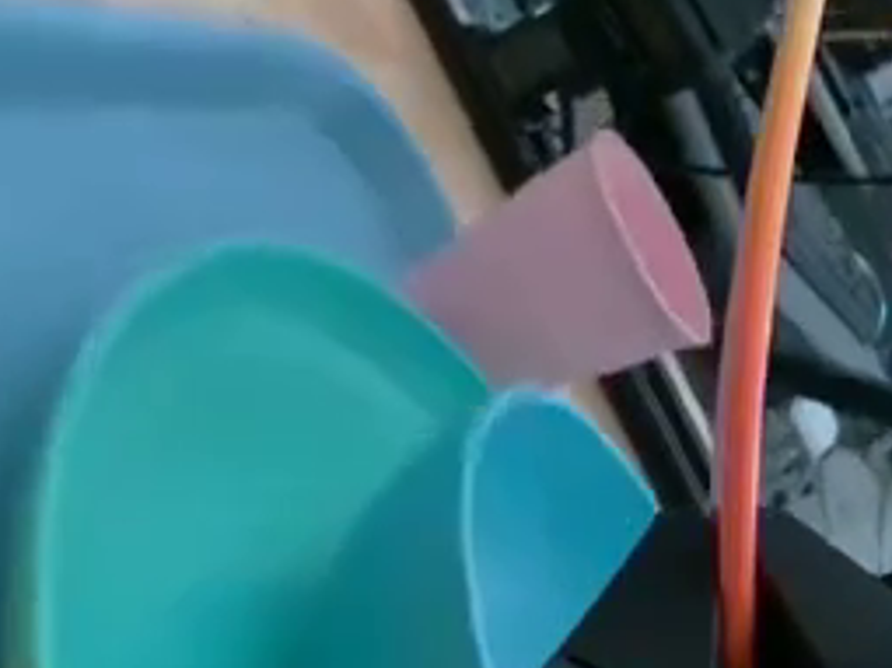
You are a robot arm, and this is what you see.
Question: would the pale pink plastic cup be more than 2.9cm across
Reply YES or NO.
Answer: YES

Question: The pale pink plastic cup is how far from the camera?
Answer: The pale pink plastic cup sits about 37.5cm away.

